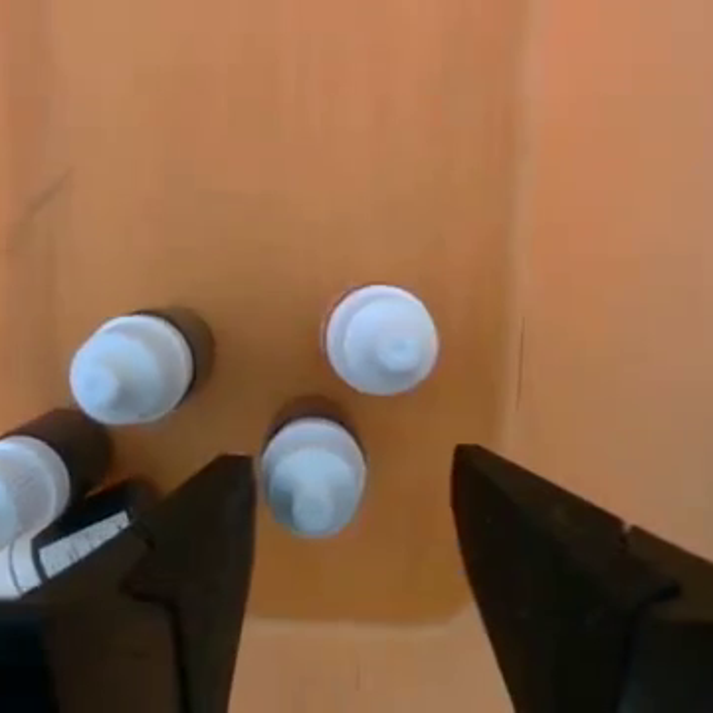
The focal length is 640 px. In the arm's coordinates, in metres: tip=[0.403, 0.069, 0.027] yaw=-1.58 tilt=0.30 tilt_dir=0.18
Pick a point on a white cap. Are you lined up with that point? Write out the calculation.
White cap: pixel (381, 327)
Where the gripper would land: (356, 467)
Gap right in the picture ≈ 0.004 m
Gap up in the picture ≈ 0.024 m
Picture right, in the arm's axes = (cos(yaw), sin(yaw)) = (cos(-1.58), sin(-1.58)) = (-0.009, -1.000)
Picture up, in the arm's axes = (-sin(yaw), cos(yaw)) = (1.000, -0.009)
Move = gap right * picture right + gap up * picture up = 0.004 * (-0.009, -1.000) + 0.024 * (1.000, -0.009) = (0.024, -0.004) m
Target = tip + move = (0.403, 0.069) + (0.024, -0.004) = (0.427, 0.065) m
Length of the move = sqrt(0.024^2 + (-0.004)^2) = 0.024 m
Lined up (within 0.02 m)? 0.024 >= 0.02, so no
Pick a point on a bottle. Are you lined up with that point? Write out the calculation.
Bottle: pixel (16, 482)
Where the gripper would land: (356, 467)
Gap right in the picture ≈ -0.055 m
Gap up in the picture ≈ -0.002 m
Picture right, in the arm's axes = (cos(yaw), sin(yaw)) = (cos(-1.58), sin(-1.58)) = (-0.009, -1.000)
Picture up, in the arm's axes = (-sin(yaw), cos(yaw)) = (1.000, -0.009)
Move = gap right * picture right + gap up * picture up = -0.055 * (-0.009, -1.000) + (-0.002) * (1.000, -0.009) = (-0.002, 0.055) m
Target = tip + move = (0.403, 0.069) + (-0.002, 0.055) = (0.401, 0.124) m
Length of the move = sqrt((-0.002)^2 + 0.055^2) = 0.055 m
Lined up (within 0.02 m)? 0.055 >= 0.02, so no
